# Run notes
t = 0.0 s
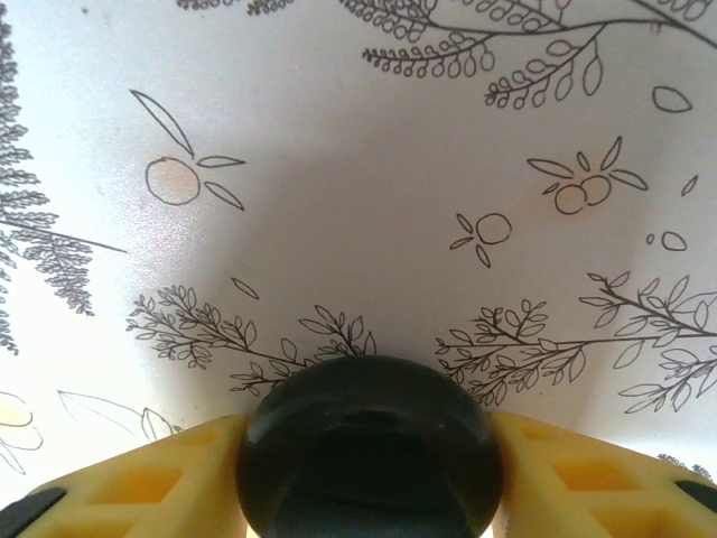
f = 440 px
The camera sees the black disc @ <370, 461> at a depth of 72mm.
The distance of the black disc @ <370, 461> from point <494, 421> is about 28mm.
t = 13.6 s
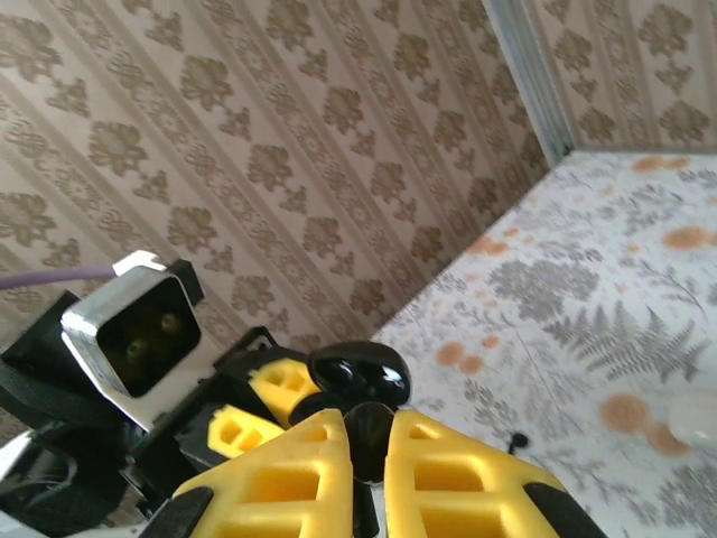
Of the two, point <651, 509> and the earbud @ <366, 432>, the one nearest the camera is the earbud @ <366, 432>.
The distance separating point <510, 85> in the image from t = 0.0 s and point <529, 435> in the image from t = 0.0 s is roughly 60mm.
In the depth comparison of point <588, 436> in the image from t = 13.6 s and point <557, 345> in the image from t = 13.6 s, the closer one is point <588, 436> in the image from t = 13.6 s.
